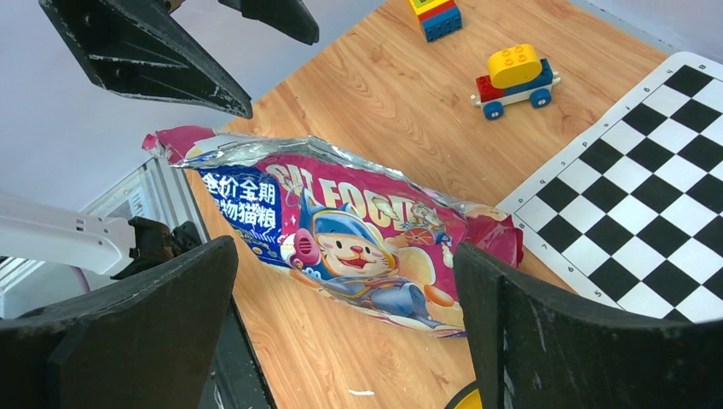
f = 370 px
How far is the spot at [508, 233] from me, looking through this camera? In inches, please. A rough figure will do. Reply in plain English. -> Estimated at 14 inches.
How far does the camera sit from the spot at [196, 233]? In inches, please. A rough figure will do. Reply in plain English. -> The camera is 25 inches from the spot at [196, 233].
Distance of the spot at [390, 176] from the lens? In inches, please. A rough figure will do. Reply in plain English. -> 9 inches from the camera.
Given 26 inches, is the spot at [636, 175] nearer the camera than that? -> yep
